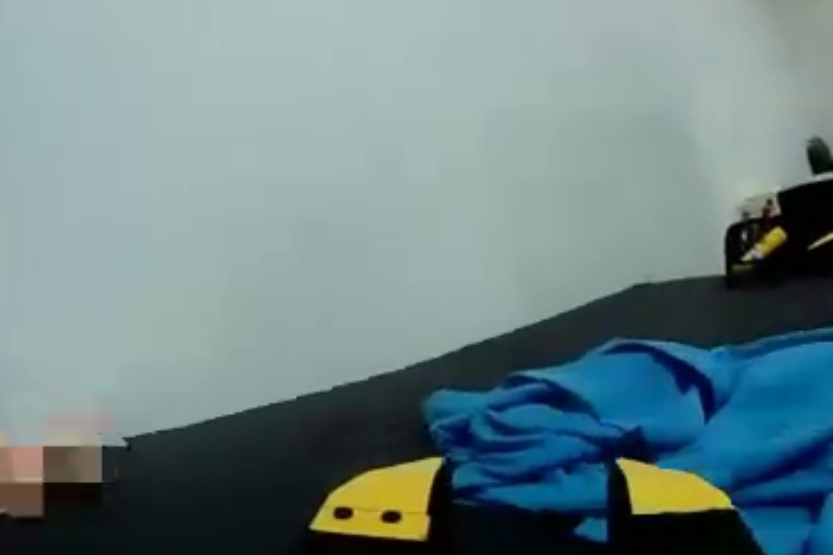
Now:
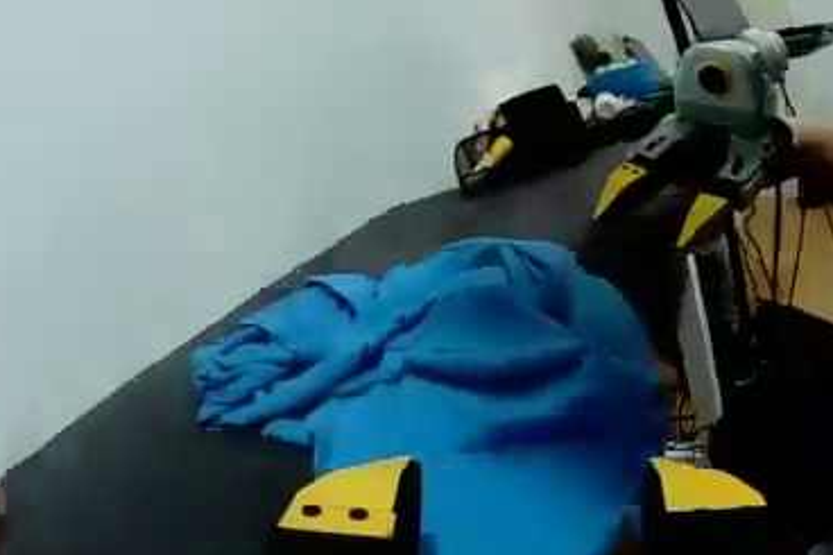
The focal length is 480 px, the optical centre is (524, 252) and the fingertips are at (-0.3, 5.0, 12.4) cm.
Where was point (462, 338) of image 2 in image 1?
out of view
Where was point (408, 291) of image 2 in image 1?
[806, 374]
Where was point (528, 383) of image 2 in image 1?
out of view
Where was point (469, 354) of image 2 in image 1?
out of view
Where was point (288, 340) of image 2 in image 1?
[606, 413]
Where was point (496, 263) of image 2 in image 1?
out of view
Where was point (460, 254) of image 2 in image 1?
out of view
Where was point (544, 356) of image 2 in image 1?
out of view
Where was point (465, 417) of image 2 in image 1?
out of view
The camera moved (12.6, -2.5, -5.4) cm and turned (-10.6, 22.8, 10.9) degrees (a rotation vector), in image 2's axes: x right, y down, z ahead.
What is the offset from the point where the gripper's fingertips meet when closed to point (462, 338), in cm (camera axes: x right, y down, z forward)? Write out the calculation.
Same point in image 1: out of view, so can't triangulate
Depth by eye ≈ 21.0 cm
Right of the camera = (x − centre x) × depth ÷ focal length = (462 − 524) × 21.0 ÷ 480 = -2.7 cm
Down from the camera = (y − centre y) × depth ÷ focal length = (338 − 252) × 21.0 ÷ 480 = 3.8 cm
From the fingertips = (right, down, depth) − fingertips = (-2.7, 3.8, 21.0) − (-0.3, 5.0, 12.4) = (-2.4, -1.2, 8.6) cm
Would closing now pinch that exact spot? no
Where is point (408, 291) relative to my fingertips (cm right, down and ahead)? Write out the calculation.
Same point in image 1: (806, 374)
Lens distortion: too large to triangulate
Depth by eye ≈ 29.5 cm
Right of the camera ≈ -7.3 cm
Down from the camera ≈ 2.4 cm
From the fingertips = (right, down, depth) − fingertips = (-7.3, 2.4, 29.5) − (-0.3, 5.0, 12.4) = (-7.0, -2.6, 17.1) cm
Would closing now pinch that exact spot? no
